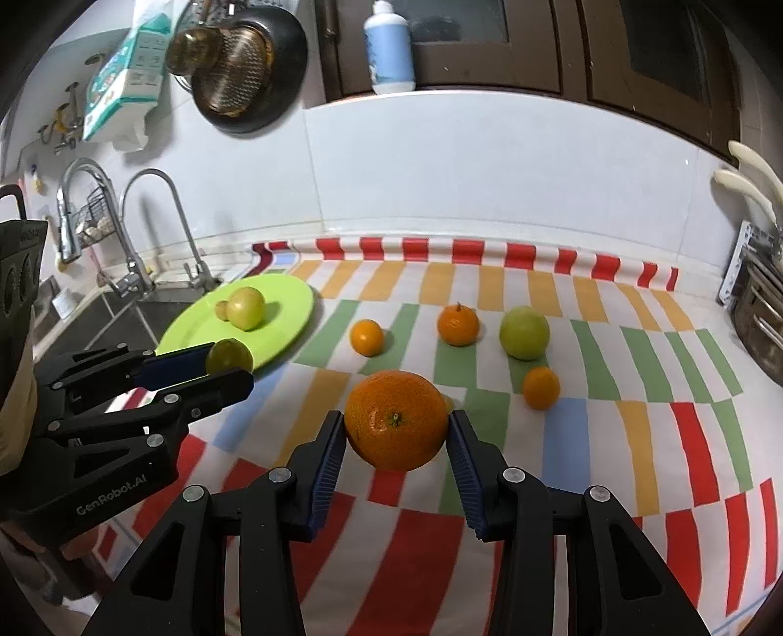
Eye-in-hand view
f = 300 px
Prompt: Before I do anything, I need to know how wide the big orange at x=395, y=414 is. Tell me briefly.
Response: About 3.8 cm across.

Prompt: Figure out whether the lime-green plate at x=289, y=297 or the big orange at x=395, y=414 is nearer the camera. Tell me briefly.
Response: The big orange, by the look of it.

